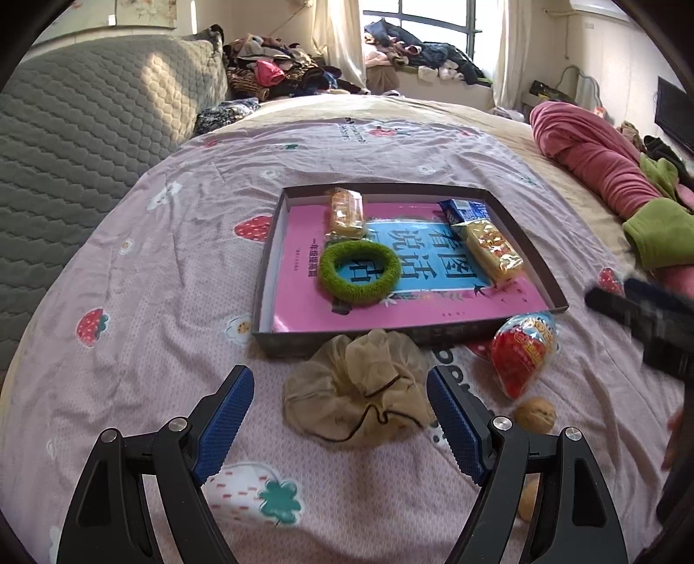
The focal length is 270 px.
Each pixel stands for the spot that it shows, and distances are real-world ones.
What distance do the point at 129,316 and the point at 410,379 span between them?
11.43 inches

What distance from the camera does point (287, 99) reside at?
3.850 feet

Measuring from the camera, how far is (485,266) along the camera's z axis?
0.858ft

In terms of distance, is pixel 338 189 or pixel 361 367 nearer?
pixel 361 367

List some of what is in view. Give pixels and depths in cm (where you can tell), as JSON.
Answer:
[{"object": "yellow snack pack", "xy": [492, 254], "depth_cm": 25.2}, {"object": "blue wrapper", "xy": [464, 211], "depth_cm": 30.7}, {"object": "fuzzy green ring", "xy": [359, 277]}, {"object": "orange biscuit pack", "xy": [345, 213], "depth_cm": 29.7}, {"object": "pink-and-blue booklet", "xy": [416, 299], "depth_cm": 24.8}, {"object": "strawberry-print bedsheet", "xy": [143, 277], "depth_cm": 26.9}]

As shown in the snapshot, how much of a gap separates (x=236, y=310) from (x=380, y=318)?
13.6cm

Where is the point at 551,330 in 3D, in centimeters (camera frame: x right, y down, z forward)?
(16.6, 2.6, 16.4)

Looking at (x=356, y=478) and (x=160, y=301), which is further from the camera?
(x=160, y=301)

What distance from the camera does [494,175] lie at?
43.2cm

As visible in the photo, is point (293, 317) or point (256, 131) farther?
point (256, 131)

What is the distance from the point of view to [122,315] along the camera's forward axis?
0.229m

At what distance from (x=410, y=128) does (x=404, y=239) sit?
1.726 feet

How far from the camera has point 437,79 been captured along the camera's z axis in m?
1.847

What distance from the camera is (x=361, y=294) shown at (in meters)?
0.236

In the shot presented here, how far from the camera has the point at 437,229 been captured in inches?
12.59

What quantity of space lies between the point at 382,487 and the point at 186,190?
525mm

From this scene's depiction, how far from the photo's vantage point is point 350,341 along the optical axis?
0.633ft

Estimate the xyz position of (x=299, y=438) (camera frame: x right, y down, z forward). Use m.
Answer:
(-0.031, 0.099, 0.168)
